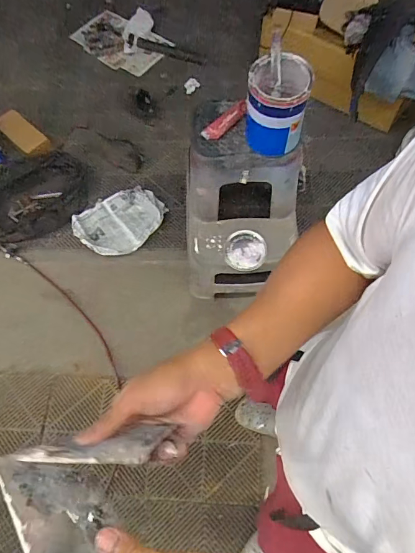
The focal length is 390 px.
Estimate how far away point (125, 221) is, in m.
1.718
